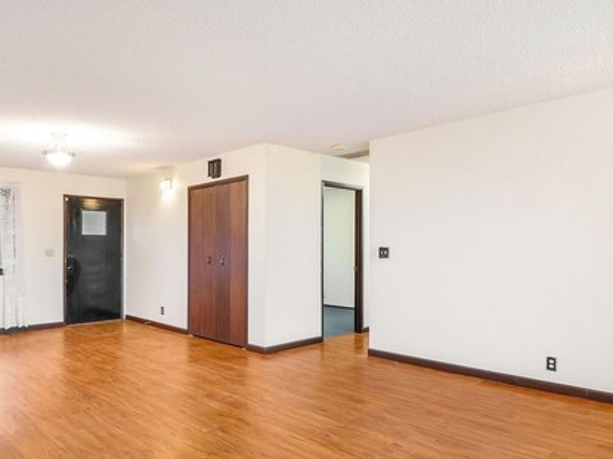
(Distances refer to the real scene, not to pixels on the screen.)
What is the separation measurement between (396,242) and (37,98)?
3.71 meters

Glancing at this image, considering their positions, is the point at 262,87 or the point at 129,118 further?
the point at 129,118

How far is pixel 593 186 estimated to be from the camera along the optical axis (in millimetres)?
3879

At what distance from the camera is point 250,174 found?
5440 millimetres

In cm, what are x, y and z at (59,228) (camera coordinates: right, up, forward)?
(-395, 2, 685)

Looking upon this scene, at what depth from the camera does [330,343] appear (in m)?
5.86

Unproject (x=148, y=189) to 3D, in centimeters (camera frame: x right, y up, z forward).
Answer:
(-262, 65, 722)

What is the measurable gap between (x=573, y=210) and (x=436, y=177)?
1246 millimetres

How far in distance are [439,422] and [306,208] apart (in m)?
3.16

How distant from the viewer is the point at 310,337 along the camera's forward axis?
18.9ft

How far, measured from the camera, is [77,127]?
434 centimetres

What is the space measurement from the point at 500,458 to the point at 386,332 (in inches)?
92.3

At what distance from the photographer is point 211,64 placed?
2.98 m

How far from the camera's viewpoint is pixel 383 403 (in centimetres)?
364

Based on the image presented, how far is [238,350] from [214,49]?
368 cm

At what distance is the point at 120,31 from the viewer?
2483 mm

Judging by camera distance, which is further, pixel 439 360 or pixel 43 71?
pixel 439 360

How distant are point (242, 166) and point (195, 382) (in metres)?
2.68

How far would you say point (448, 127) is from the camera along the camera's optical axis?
4.70 m

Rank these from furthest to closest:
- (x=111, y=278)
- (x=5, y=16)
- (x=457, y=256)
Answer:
(x=111, y=278), (x=457, y=256), (x=5, y=16)

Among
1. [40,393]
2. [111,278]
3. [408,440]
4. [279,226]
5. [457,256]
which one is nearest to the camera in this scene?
[408,440]

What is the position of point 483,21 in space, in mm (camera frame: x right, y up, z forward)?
(955, 1135, 2612)

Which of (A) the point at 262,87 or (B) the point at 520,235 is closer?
(A) the point at 262,87
